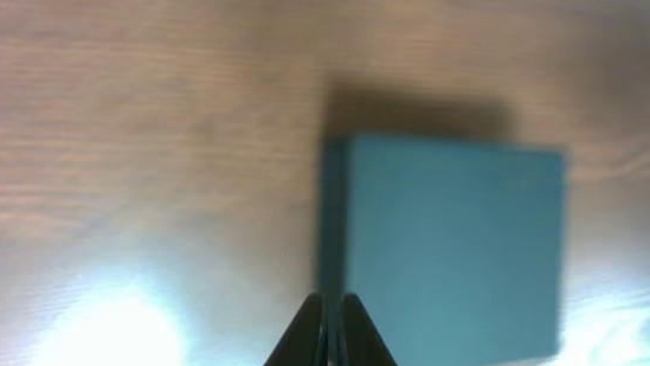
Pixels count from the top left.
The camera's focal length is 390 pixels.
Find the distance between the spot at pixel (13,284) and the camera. 284 mm
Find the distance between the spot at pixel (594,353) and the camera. 453 mm
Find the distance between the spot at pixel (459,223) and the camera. 301 mm
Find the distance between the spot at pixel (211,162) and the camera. 321 mm
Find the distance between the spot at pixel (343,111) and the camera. 354 mm
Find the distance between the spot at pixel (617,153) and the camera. 456 mm
